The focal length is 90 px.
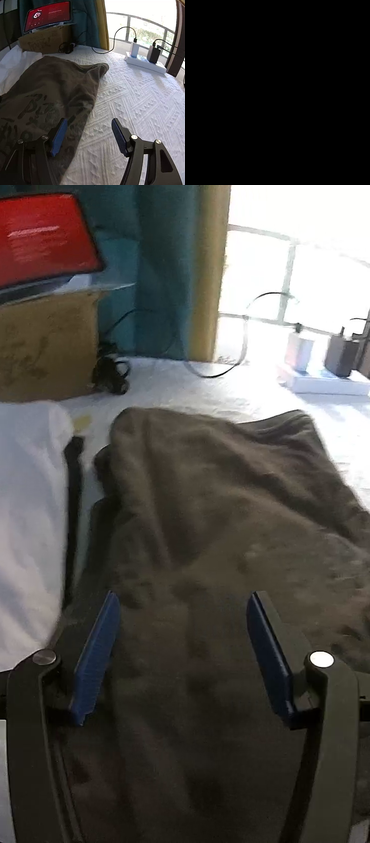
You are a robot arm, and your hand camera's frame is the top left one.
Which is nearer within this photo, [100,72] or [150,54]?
[100,72]

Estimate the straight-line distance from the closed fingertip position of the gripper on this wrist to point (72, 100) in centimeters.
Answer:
4.9

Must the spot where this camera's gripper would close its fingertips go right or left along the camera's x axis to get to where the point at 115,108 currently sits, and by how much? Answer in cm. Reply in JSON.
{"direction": "right", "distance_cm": 4.9}

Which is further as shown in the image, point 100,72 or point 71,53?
point 71,53

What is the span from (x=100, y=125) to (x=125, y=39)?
1.899 meters

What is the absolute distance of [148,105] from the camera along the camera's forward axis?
0.554 feet

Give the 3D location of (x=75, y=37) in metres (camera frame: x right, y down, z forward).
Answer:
(-0.087, -0.299, 0.402)

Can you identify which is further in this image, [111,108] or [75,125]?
[111,108]

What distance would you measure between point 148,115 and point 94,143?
0.120 m

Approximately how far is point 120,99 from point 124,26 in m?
1.857

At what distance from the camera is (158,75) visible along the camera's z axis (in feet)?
0.868

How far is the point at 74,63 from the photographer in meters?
0.234

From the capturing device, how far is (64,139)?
0.102m

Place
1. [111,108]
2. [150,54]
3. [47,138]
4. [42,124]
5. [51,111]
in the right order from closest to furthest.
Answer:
[47,138], [42,124], [51,111], [111,108], [150,54]

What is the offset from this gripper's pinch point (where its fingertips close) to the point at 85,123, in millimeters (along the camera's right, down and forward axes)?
(-7, 9, 12)

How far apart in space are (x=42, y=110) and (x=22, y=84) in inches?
4.26

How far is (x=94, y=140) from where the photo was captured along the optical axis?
0.120 meters

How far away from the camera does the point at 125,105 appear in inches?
6.65

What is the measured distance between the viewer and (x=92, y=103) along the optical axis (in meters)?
0.151

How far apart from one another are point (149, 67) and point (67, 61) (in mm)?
304

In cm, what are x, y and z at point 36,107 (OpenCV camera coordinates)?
(-9.9, 2.5, 13.2)

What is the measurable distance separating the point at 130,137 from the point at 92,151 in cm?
6.7

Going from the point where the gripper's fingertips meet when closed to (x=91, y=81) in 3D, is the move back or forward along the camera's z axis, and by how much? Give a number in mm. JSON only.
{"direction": "forward", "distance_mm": 47}

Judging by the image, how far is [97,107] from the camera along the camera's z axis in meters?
0.163

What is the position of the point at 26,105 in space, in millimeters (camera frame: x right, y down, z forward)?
(-123, 23, 129)

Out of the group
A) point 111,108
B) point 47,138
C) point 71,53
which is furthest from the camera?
point 71,53

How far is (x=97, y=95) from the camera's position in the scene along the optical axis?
184 millimetres
